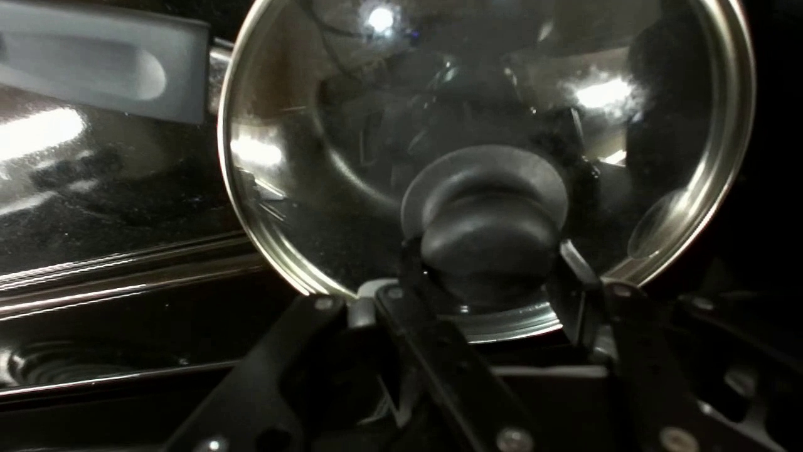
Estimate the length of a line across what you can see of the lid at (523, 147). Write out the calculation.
Actual size ≈ 19.4 cm
Edges: (220, 147), (744, 147)
Apparent size = 744 − 220 = 524 px
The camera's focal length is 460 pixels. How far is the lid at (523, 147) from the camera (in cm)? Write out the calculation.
Depth = focal length × actual size / apparent size = 460 × 19.4 / 524 = 17.0 cm
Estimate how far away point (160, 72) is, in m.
0.17
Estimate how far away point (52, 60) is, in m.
0.16
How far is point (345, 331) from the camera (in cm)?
11.2
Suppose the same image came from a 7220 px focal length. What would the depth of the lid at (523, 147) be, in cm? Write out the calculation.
Depth = focal length × actual size / apparent size = 7220 × 19.4 / 524 = 267.3 cm
